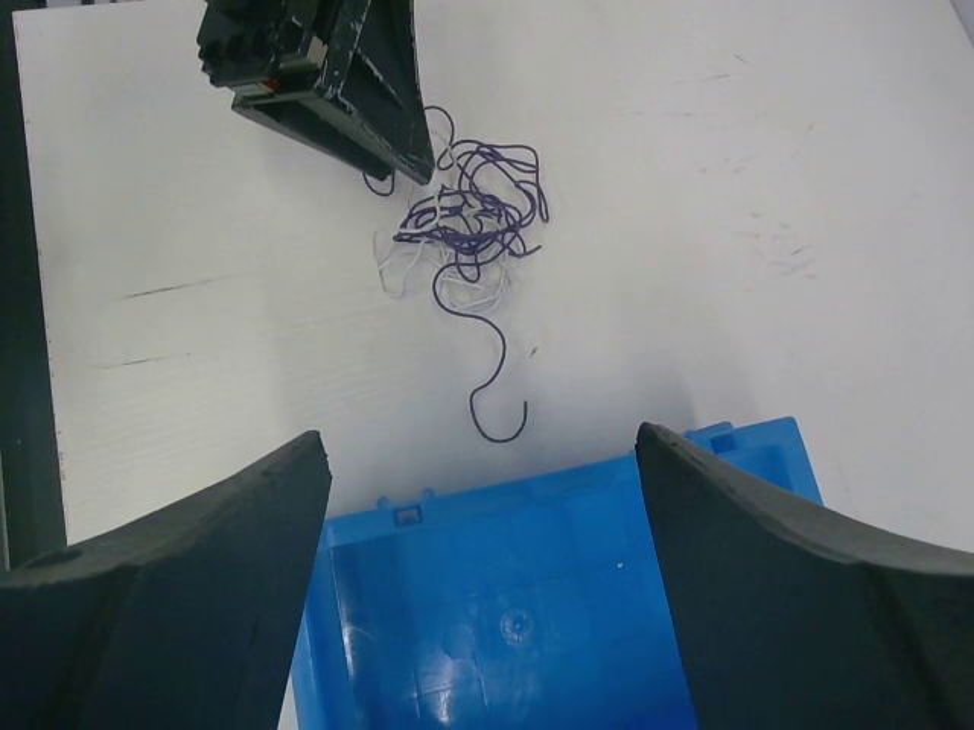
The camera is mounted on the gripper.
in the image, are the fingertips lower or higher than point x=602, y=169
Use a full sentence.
The fingertips are lower in the image.
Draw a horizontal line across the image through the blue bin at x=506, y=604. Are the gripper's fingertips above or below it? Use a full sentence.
In the image, the gripper's fingertips are above the blue bin at x=506, y=604.
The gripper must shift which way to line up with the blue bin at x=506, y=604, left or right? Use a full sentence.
Measured against the claw, the blue bin lies right.
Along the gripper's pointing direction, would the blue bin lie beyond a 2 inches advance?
nope
